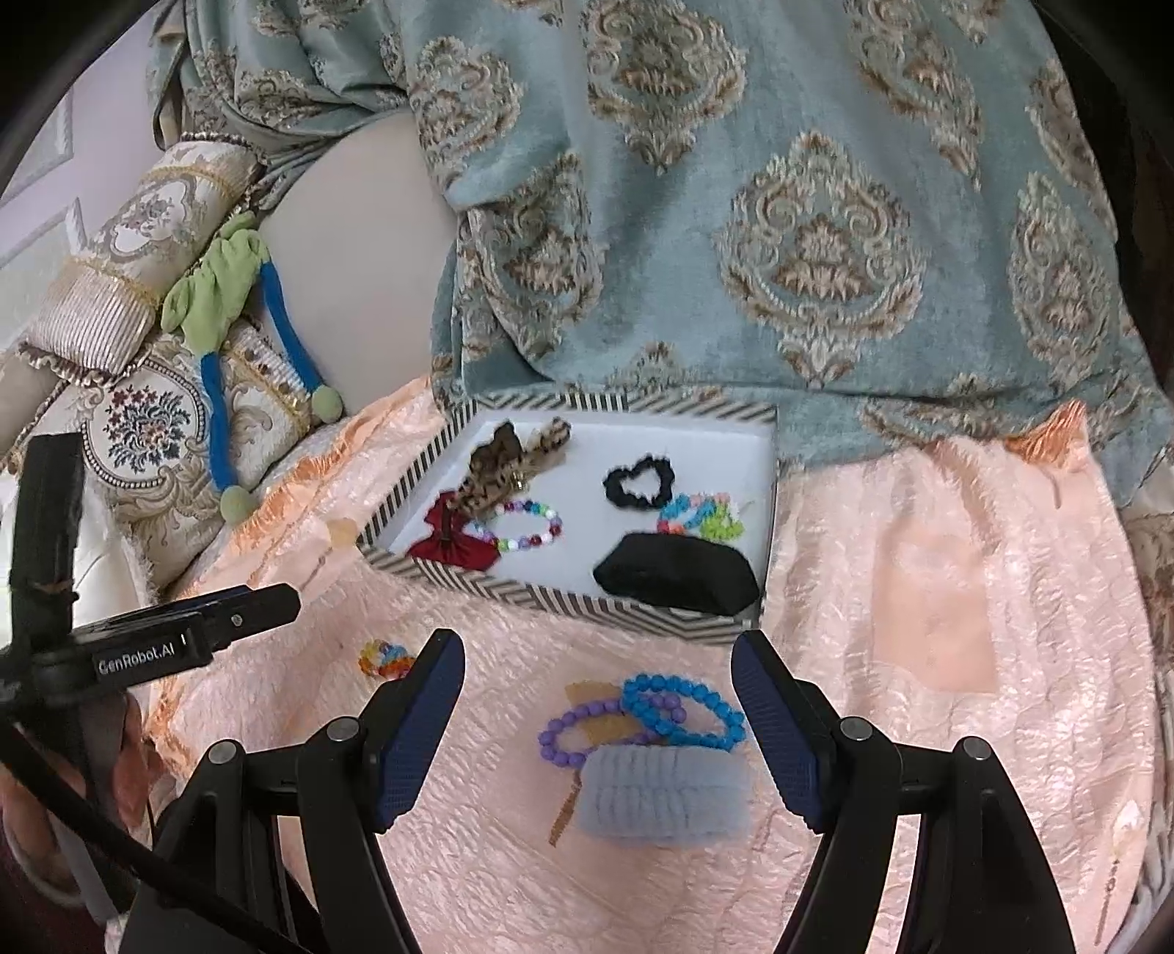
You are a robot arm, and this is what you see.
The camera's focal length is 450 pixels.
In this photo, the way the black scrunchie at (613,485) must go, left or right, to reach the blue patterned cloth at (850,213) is right.
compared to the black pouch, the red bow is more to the left in this shot.
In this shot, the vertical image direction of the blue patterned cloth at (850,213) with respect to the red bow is up.
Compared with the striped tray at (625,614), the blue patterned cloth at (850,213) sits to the right in the photo.
